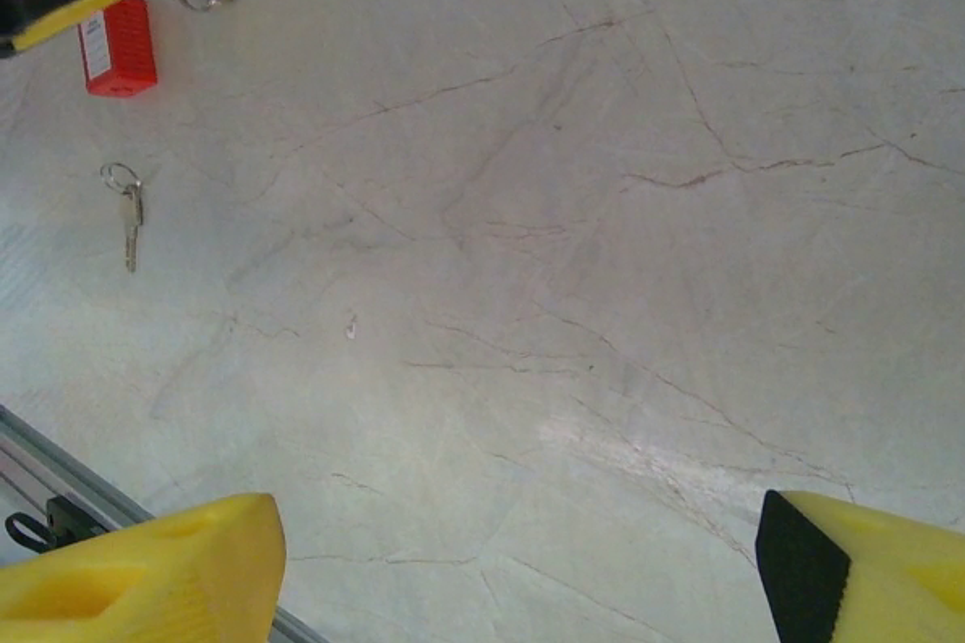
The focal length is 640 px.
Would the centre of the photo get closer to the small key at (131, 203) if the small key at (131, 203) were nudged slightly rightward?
yes

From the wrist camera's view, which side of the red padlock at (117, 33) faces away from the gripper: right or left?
left

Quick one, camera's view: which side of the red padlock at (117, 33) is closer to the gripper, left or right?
right

